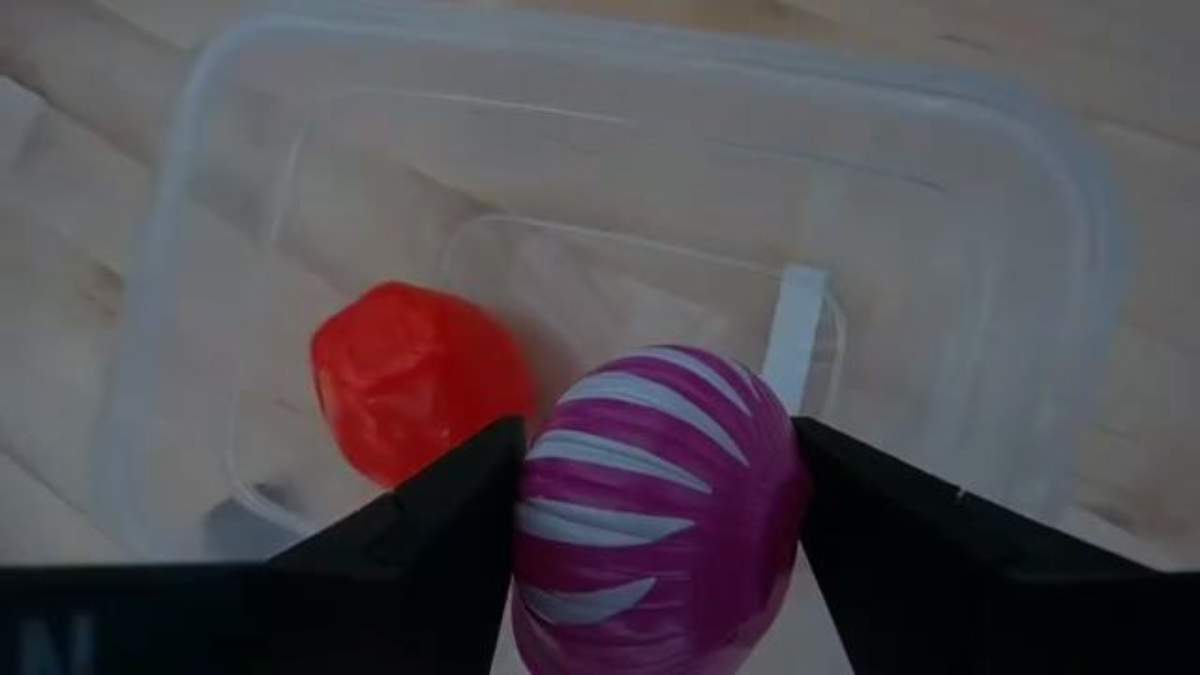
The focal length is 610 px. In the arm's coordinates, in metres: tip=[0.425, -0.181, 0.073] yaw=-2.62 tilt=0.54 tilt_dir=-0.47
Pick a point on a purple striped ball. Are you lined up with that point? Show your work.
Purple striped ball: at (664, 480)
Going straight down, the gripper lands at: (660, 449)
Error right in the picture ≈ 0.006 m
Error up in the picture ≈ -0.002 m
Picture right, in the arm's axes = (cos(yaw), sin(yaw)) = (cos(-2.62), sin(-2.62)) = (-0.867, -0.498)
Picture up, in the arm's axes = (-sin(yaw), cos(yaw)) = (0.498, -0.867)
Move = error right × picture right + error up × picture up = 0.006 × (-0.867, -0.498) + (-0.002) × (0.498, -0.867) = (-0.006, -0.001) m
New position = tip + move = (0.425, -0.181) + (-0.006, -0.001) = (0.419, -0.182) m
Length of the move = √((-0.006)² + (-0.001)²) = 0.006 m
Lined up (within 0.02 m)? 0.006 < 0.02, so yes
